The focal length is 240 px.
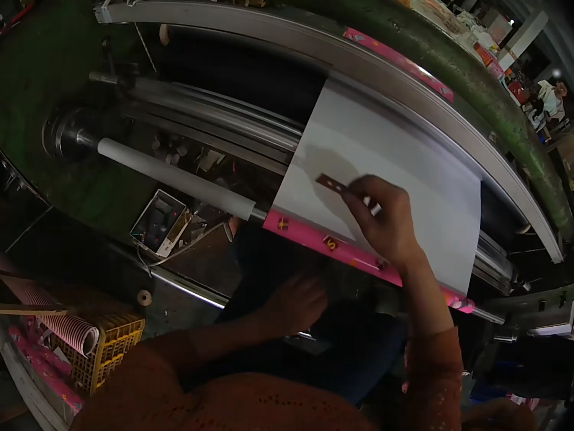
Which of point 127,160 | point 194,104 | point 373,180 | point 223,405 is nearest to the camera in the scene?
point 223,405

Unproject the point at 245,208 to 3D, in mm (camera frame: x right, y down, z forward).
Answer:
(-55, -10, 311)

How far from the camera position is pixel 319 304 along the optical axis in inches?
13.74

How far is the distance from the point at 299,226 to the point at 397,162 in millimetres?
249

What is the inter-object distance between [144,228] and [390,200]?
81.5 cm

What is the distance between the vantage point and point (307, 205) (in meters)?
0.353

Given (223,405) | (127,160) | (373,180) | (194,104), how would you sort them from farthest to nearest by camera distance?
(194,104) > (127,160) > (373,180) > (223,405)

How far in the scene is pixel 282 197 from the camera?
35.0cm

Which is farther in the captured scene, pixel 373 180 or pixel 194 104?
pixel 194 104

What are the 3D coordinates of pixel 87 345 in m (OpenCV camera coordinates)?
(-0.607, 0.414, 0.446)

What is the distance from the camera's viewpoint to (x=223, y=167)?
0.988m

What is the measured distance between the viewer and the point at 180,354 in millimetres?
293

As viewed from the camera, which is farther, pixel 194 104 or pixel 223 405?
pixel 194 104

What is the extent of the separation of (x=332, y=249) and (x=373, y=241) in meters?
0.068

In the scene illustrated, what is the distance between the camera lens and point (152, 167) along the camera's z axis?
0.309 meters

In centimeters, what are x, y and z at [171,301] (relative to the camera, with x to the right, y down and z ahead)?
(-53.0, 40.2, 94.4)

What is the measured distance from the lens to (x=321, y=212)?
35.3 centimetres

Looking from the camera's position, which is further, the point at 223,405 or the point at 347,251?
the point at 347,251

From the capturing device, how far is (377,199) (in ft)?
0.843

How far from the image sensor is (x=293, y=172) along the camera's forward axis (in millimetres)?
362

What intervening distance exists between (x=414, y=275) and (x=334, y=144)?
0.251 meters

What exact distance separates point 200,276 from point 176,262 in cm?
11.6

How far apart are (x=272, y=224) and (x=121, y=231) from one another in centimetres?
66.7
